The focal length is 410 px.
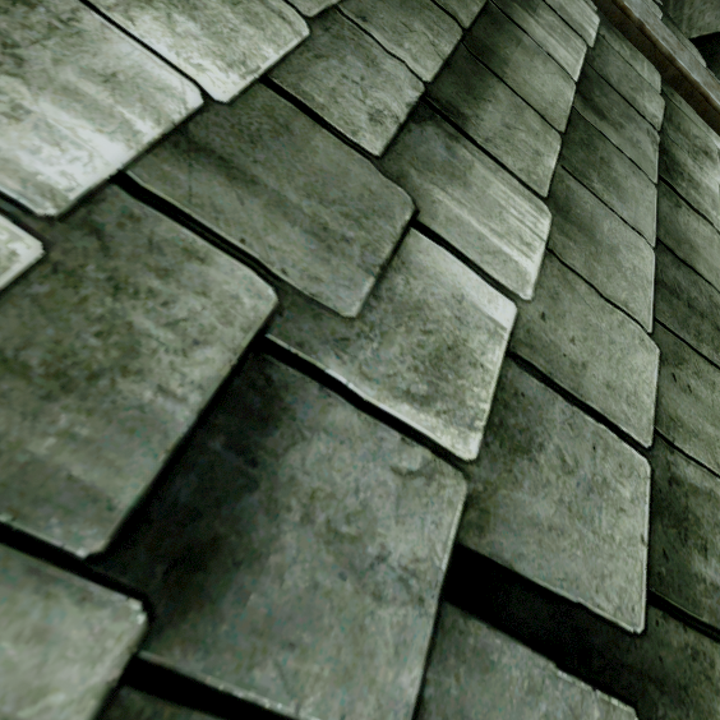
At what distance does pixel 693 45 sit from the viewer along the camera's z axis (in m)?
4.69

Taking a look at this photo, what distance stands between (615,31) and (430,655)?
16.1 feet

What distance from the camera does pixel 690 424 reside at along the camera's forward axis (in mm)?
1925

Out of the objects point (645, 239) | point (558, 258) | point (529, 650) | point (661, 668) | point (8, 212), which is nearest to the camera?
point (8, 212)

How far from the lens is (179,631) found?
2.77 feet

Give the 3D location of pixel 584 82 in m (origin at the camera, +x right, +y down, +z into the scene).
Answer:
(1.57, -1.94, 2.85)

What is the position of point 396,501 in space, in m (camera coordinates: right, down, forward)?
(0.10, 0.40, 1.14)

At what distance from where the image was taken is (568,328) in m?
1.78

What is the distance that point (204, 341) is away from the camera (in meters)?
1.07

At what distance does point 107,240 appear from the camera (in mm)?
1081

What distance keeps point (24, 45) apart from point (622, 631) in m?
2.51

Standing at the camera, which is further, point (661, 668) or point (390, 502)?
point (661, 668)

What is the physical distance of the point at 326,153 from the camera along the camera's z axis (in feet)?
4.95

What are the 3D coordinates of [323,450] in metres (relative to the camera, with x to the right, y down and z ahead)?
(-0.10, 0.25, 1.11)

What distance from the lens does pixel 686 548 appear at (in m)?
1.60

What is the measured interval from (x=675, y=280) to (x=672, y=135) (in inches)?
68.1

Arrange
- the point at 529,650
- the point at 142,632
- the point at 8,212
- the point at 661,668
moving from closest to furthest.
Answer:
1. the point at 142,632
2. the point at 8,212
3. the point at 529,650
4. the point at 661,668

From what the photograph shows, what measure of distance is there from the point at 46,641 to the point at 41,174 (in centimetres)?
104

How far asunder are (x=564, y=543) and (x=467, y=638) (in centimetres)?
50

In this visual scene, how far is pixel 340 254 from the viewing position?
1.37m

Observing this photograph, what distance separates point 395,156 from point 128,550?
1600 mm

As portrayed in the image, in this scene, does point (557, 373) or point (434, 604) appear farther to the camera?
point (557, 373)

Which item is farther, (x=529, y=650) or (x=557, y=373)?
(x=557, y=373)
